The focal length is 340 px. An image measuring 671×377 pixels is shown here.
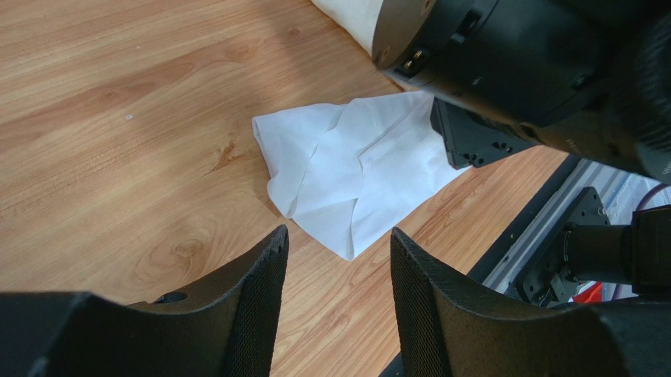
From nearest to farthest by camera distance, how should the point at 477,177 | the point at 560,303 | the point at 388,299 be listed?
the point at 388,299, the point at 477,177, the point at 560,303

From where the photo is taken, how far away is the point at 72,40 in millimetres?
191

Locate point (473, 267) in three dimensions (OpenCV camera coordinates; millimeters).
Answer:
(130, 75, 334)

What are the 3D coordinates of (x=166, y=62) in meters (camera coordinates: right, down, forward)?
(-0.110, -0.082, 0.214)

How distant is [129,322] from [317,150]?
0.721 feet

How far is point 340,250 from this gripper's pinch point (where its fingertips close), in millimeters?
114

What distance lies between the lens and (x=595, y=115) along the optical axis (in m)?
0.11

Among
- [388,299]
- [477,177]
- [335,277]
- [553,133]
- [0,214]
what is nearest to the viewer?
[553,133]

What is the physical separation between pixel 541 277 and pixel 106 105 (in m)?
0.42

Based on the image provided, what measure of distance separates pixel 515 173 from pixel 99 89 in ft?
1.26

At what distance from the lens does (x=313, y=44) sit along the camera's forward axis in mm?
268

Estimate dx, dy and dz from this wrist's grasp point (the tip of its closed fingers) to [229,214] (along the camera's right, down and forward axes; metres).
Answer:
(-0.072, -0.004, 0.075)

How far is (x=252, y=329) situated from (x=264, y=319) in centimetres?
1.4

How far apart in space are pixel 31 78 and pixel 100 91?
3.1 centimetres

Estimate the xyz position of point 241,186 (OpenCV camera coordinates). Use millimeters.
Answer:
(-67, -4, 229)

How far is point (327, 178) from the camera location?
0.26 metres

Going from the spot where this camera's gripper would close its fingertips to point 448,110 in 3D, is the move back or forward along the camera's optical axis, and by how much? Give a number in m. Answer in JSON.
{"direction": "forward", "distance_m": 0.048}

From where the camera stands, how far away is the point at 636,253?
1.027 feet

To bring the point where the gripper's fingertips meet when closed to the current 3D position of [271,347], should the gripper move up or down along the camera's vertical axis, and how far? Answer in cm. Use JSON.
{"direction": "down", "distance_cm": 3.3}

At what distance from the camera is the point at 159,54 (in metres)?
0.21

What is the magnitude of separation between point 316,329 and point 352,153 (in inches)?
5.33

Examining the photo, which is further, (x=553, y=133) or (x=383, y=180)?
(x=383, y=180)

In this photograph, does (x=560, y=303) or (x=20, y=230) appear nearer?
(x=20, y=230)

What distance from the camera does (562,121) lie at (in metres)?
0.12

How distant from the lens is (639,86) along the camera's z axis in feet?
0.30

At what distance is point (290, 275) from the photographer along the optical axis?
240 millimetres
